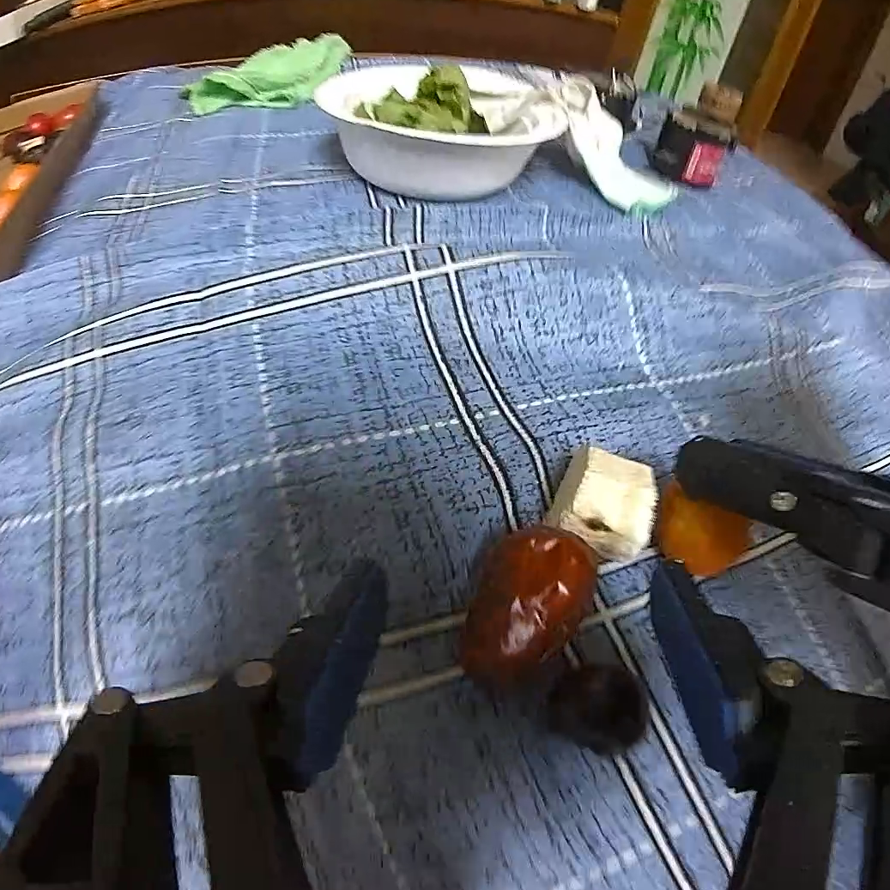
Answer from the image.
With x increasing rightward, is the step dx from the dark round fruit located at (596,708) to the image centre positive? no
Which side of the image has the dark round fruit located at (596,708) in it, right or left? right
If a printer prints this photo starting from its bottom edge, which of the pale cut chunk or the dark round fruit located at (596,708) gets printed first? the dark round fruit
